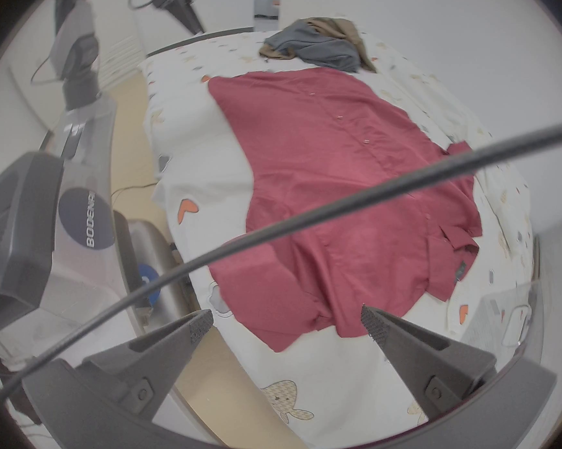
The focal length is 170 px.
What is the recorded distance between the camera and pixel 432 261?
20.4cm

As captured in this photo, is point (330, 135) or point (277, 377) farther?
point (330, 135)

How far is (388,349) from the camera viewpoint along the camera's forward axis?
0.189 feet

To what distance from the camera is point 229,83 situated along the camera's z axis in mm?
346

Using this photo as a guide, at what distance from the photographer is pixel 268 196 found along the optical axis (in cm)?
22.2

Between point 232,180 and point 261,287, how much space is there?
0.542 ft

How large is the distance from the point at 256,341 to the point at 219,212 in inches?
7.01

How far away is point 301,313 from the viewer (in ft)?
0.475

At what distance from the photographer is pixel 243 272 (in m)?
0.152

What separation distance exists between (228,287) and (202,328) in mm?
70

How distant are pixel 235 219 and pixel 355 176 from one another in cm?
19.9

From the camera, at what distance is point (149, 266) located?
0.301m

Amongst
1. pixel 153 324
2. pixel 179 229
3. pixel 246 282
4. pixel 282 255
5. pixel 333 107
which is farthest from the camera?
pixel 333 107

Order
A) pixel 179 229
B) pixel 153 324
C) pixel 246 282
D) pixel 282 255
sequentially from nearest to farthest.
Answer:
1. pixel 246 282
2. pixel 282 255
3. pixel 179 229
4. pixel 153 324

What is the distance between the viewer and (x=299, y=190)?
234 mm

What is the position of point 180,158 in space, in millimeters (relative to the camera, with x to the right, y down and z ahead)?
(-182, -120, 265)

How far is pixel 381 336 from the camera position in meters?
0.064

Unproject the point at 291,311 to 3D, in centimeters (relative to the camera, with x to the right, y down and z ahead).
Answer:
(0.9, 8.1, 14.4)

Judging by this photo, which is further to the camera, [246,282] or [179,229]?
[179,229]

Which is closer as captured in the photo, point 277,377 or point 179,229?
point 277,377

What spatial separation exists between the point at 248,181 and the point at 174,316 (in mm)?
322

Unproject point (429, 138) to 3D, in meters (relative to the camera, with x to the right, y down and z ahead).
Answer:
(0.395, -0.234, 0.323)

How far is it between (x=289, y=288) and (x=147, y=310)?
0.754 ft
